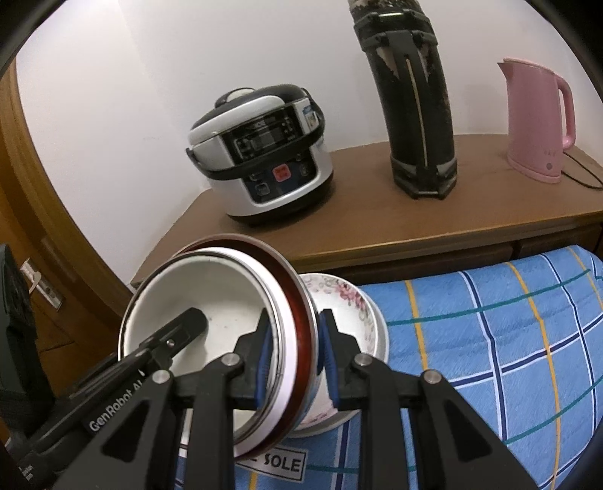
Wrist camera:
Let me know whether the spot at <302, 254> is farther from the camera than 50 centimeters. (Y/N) N
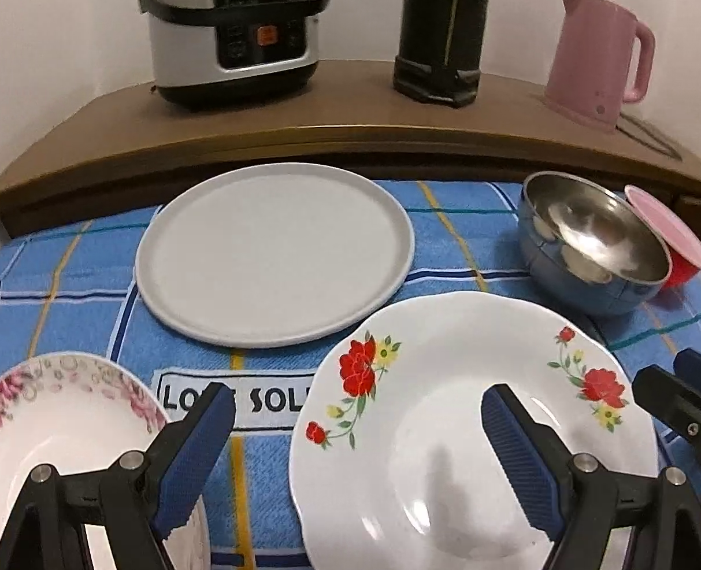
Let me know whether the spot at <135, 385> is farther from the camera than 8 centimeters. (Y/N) Y
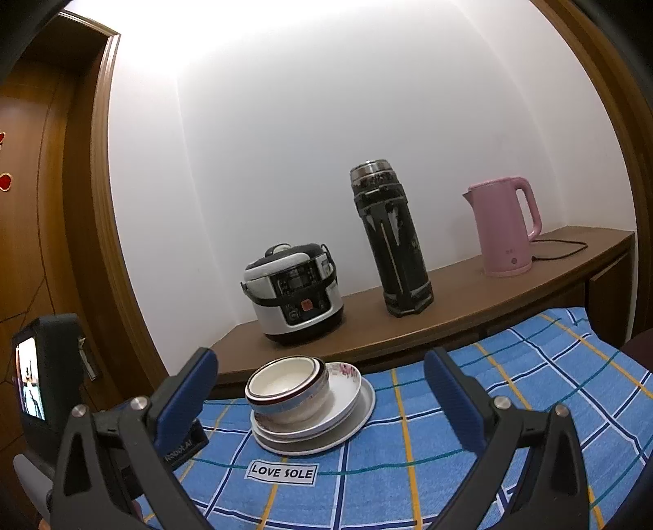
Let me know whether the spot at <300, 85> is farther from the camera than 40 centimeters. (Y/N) Y
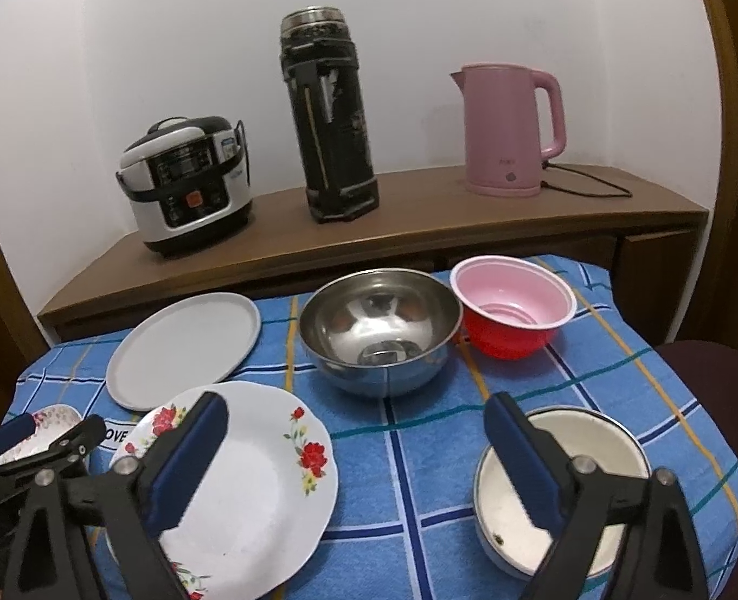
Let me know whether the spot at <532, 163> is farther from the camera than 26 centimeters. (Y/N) Y
